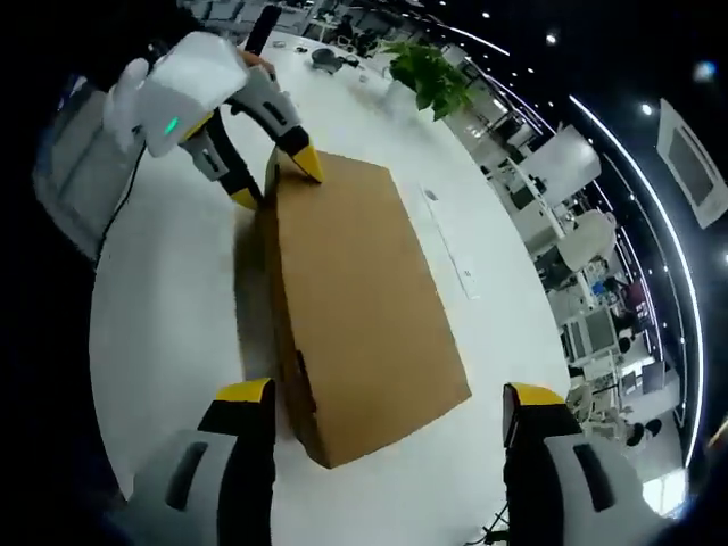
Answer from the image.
The image puts the point at (414, 126) at a depth of 0.77m.
The depth of the point at (394, 430) is 0.15m.
Between the point at (544, 386) and the point at (536, 107), the greater distance from the camera belongs to the point at (536, 107).
